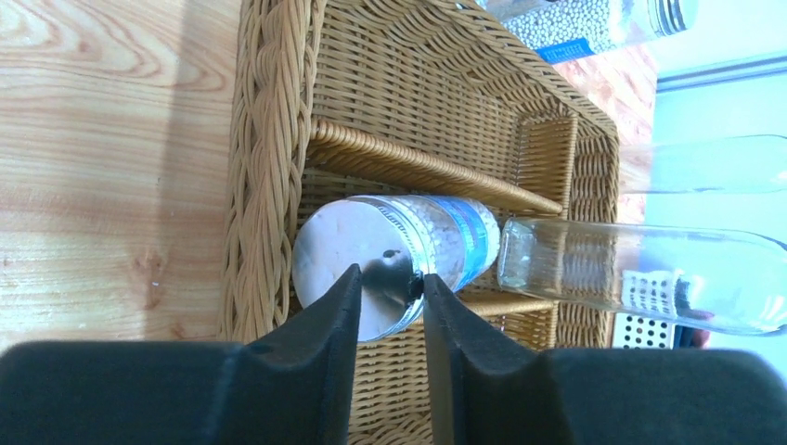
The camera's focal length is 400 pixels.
Determine the axial distance between the fingertips and the wicker basket at (400, 101). Answer in a sentence.
=> That'd be 6 in.
For alignment with the jar at (698, 278), is a rightward move of the end effector required? True or false?
=> True.
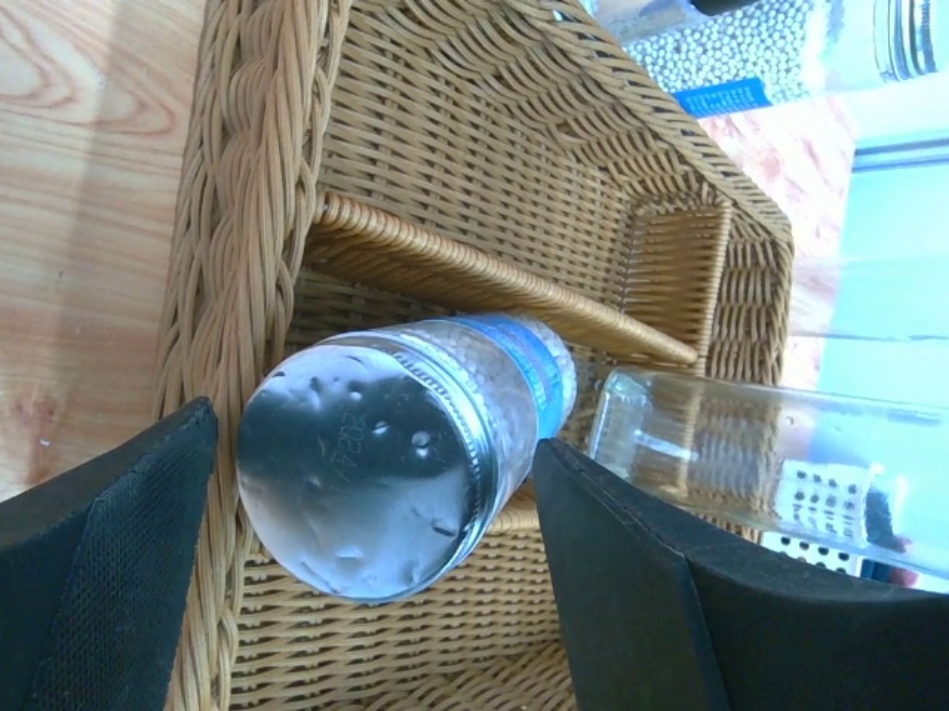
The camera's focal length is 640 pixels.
Determine the axial distance between the fingertips and the wicker basket at (444, 159). Answer in a sentence.
=> That'd be 6 in.
For alignment with the wicker basket at (444, 159), is a rightward move of the end effector required? True or false?
=> True.
